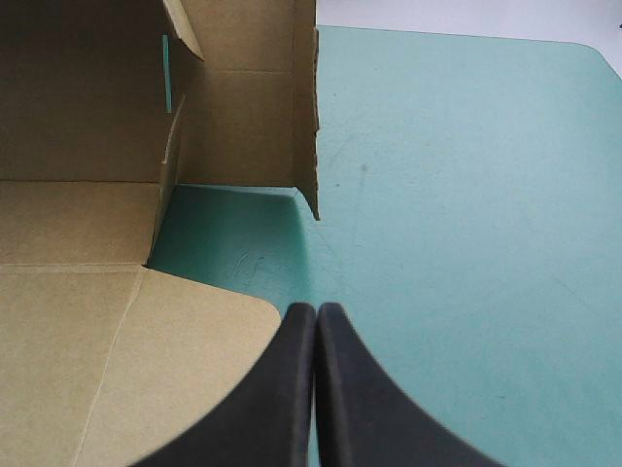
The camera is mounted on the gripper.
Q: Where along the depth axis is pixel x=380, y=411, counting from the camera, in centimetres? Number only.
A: 7.4
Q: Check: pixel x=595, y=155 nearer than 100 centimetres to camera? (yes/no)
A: yes
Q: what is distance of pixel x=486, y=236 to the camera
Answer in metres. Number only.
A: 0.378
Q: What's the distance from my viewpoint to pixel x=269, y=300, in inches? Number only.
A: 12.8
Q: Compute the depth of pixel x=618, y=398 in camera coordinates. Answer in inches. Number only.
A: 11.0
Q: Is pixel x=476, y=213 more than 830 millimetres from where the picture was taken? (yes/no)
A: no
